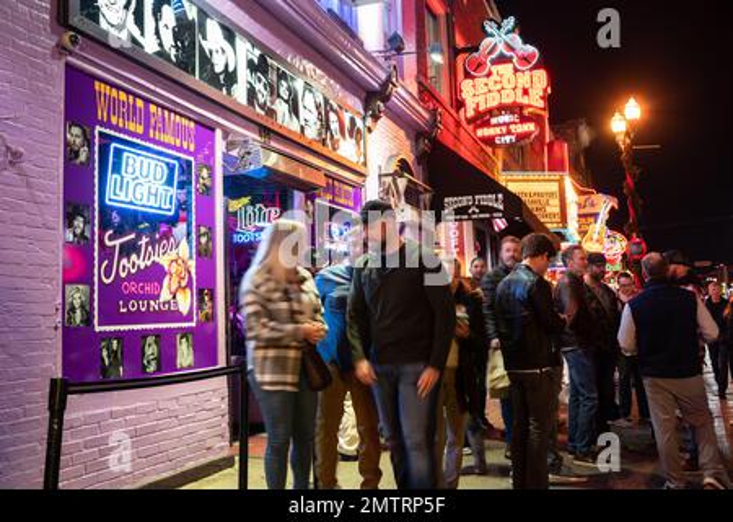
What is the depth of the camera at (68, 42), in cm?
484.8
